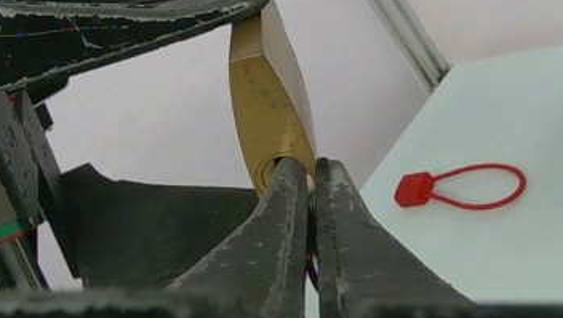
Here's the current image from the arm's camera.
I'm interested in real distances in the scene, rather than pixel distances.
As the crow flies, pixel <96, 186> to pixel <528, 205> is 42.6 cm.
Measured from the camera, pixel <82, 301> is 3.7 cm away.
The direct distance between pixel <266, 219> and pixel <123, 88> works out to 61.7 cm.
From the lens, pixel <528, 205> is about 58.3 cm away.
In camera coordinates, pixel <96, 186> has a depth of 26.5 cm.
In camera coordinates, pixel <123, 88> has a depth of 69.9 cm.
